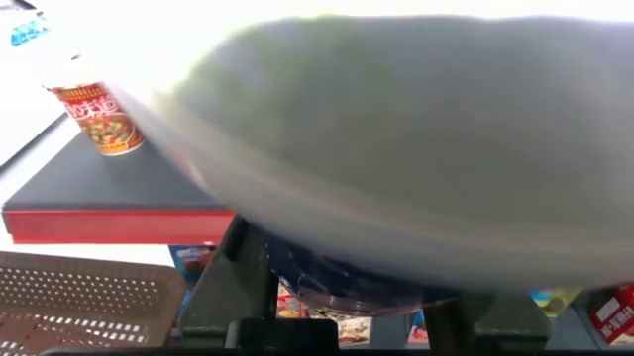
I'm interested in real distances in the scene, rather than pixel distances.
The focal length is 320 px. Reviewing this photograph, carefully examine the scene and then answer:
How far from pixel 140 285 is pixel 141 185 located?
0.110 metres

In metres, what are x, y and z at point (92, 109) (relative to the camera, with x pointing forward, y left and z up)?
(0.369, 0.253, 0.085)

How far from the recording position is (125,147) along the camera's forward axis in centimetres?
41.4

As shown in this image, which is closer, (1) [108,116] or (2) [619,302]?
(1) [108,116]

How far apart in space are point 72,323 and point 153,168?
0.200 metres

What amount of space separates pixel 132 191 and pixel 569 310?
0.801 m

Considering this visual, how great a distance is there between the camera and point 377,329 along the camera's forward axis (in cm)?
62.0

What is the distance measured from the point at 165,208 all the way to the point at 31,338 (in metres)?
0.220

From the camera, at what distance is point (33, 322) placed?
0.380 metres

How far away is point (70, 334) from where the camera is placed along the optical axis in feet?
1.228

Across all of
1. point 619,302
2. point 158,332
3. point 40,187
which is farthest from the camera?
point 619,302

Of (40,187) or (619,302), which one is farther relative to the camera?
(619,302)

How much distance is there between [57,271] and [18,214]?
7.3 centimetres

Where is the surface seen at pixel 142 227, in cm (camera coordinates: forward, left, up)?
(35.3, 18.8, -4.7)

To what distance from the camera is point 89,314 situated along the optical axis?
15.00 inches

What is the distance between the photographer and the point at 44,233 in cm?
35.9

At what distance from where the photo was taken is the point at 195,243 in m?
0.357

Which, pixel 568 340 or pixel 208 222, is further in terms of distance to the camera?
pixel 568 340

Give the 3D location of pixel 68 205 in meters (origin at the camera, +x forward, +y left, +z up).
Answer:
(0.353, 0.268, -0.022)

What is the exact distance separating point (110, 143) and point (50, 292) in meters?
0.182

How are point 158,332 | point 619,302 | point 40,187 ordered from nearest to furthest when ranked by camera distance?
point 158,332
point 40,187
point 619,302

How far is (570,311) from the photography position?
652mm

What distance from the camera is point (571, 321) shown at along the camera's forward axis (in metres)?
0.635
